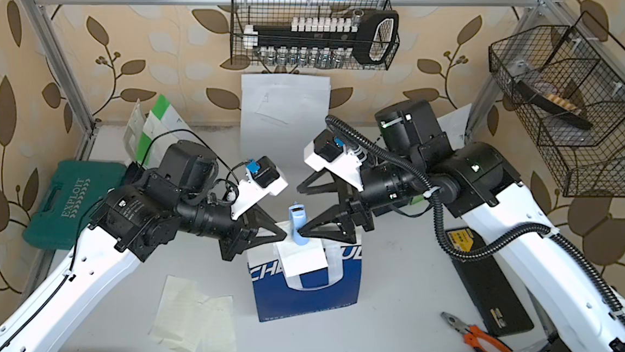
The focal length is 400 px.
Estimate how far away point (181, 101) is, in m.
1.203
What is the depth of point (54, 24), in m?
1.018
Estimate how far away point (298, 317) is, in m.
0.769
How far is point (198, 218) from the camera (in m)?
0.543
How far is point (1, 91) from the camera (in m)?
0.865
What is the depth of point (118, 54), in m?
1.084
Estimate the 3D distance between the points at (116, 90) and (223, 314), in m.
0.715
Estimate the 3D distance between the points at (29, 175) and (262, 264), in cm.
66.5
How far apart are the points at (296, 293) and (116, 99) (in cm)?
82.3
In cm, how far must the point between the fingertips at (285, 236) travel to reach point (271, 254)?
4.1
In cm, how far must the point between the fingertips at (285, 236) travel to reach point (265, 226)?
5.7
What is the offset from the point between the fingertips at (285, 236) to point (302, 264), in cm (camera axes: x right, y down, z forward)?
3.0, 5.0, 2.7
